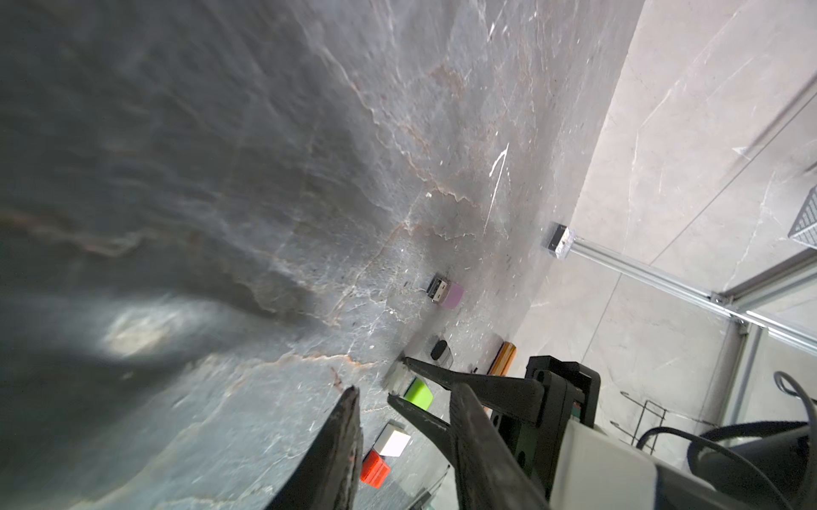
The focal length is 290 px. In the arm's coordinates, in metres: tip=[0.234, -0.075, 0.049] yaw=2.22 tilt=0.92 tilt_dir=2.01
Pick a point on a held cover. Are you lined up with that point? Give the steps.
Held cover: at (394, 375)
Going straight down, the gripper lands at: (331, 341)
Gap right in the image ≈ 0.038 m
Gap up in the image ≈ -0.076 m
Image right, in the arm's axes = (cos(yaw), sin(yaw)) = (cos(2.22), sin(2.22)) = (-0.605, 0.797)
Image up, in the arm's axes = (-sin(yaw), cos(yaw)) = (-0.797, -0.605)
Move = gap right * image right + gap up * image up = 0.038 * (-0.605, 0.797) + (-0.076) * (-0.797, -0.605) = (0.038, 0.076) m
New position = tip + move = (0.234, -0.075) + (0.038, 0.076) = (0.272, 0.001) m
Distance to move = sqrt(0.038^2 + 0.076^2) = 0.085 m
Lined up (within 0.02 m)? 0.085 >= 0.02, so no
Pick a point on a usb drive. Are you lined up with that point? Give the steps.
Usb drive: at (446, 292)
Going straight down, the gripper lands at: (331, 341)
Gap right in the image ≈ 0.080 m
Gap up in the image ≈ -0.035 m (measured parallel to the ground, though from here the point appears above the landing spot)
Image right, in the arm's axes = (cos(yaw), sin(yaw)) = (cos(2.22), sin(2.22)) = (-0.605, 0.797)
Image up, in the arm's axes = (-sin(yaw), cos(yaw)) = (-0.797, -0.605)
Move = gap right * image right + gap up * image up = 0.080 * (-0.605, 0.797) + (-0.035) * (-0.797, -0.605) = (-0.021, 0.085) m
New position = tip + move = (0.234, -0.075) + (-0.021, 0.085) = (0.213, 0.010) m
Distance to move = sqrt((-0.021)^2 + 0.085^2) = 0.088 m
Lined up (within 0.02 m)? 0.088 >= 0.02, so no
